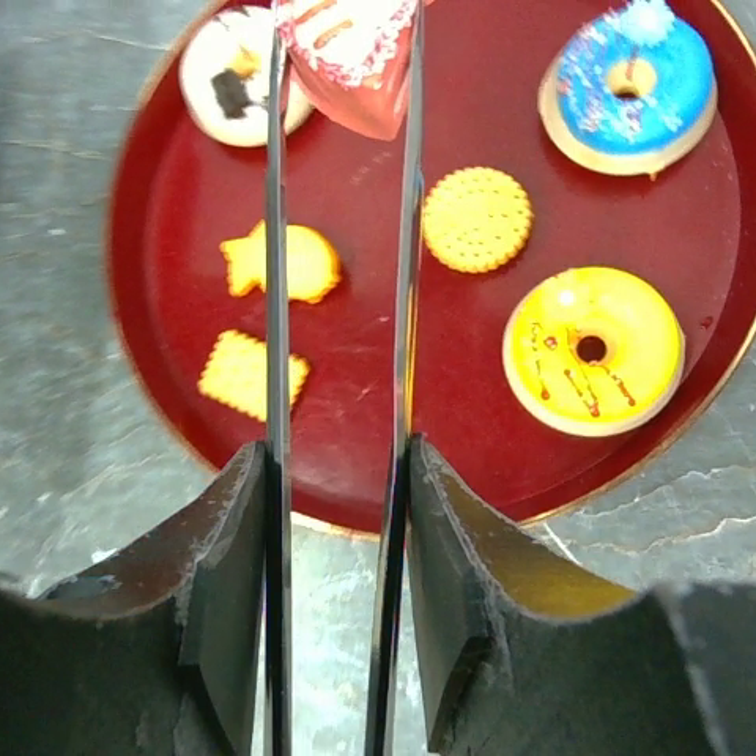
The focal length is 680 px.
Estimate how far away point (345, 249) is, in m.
0.327
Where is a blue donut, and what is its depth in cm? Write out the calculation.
Position in the image: (621, 126)
Edges: (564, 124), (702, 38)
Apparent size = sqrt((702 - 564)**2 + (124 - 38)**2) = 163 px
Real size ~ 6.2 cm
Distance = focal length * real size / apparent size = 680 * 6.2 / 163 = 25.9 cm
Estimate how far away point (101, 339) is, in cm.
35.6
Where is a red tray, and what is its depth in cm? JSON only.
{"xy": [685, 229], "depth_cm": 29.1}
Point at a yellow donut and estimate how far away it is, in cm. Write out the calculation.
Position in the image: (592, 337)
Edges: (503, 352), (684, 352)
Apparent size = 684 - 503 = 181 px
Real size ~ 6.7 cm
Distance = focal length * real size / apparent size = 680 * 6.7 / 181 = 25.2 cm
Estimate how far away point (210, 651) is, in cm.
8.3
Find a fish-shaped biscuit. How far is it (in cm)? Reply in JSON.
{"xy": [309, 252], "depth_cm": 31.1}
